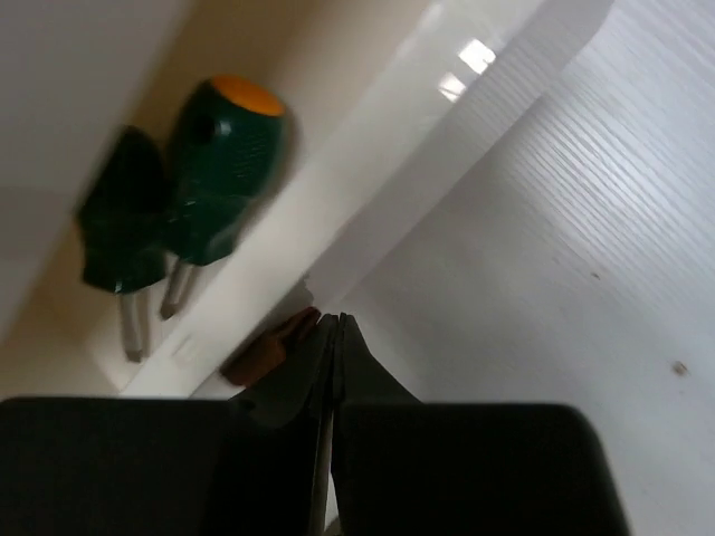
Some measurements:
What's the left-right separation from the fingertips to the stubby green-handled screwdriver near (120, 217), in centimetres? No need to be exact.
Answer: 8 centimetres to the left
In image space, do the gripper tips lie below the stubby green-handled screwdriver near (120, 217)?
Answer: yes
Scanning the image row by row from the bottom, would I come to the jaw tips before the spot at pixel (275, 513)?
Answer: no
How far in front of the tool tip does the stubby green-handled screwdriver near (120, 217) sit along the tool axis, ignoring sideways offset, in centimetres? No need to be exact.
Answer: 4 centimetres
